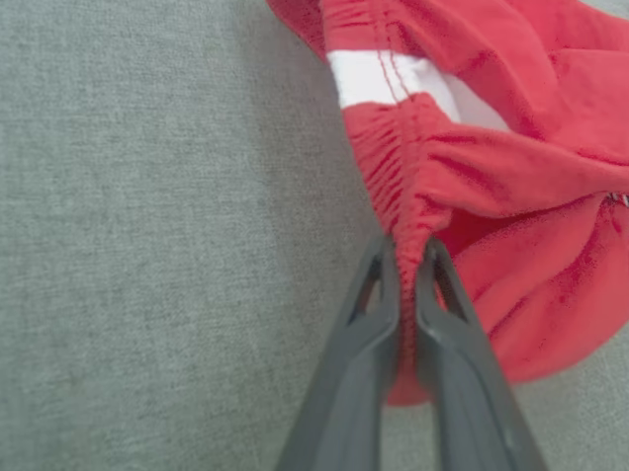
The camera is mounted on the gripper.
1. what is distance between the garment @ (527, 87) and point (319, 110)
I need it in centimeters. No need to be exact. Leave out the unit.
8
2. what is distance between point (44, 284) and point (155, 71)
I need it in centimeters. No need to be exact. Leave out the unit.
8
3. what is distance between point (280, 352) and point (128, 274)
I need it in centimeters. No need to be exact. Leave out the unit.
5
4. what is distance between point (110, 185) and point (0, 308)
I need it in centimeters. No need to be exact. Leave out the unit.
4
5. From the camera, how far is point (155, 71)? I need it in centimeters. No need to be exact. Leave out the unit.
17
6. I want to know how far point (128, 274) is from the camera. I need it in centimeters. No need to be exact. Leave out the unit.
14
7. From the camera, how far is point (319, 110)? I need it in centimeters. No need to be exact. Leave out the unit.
19
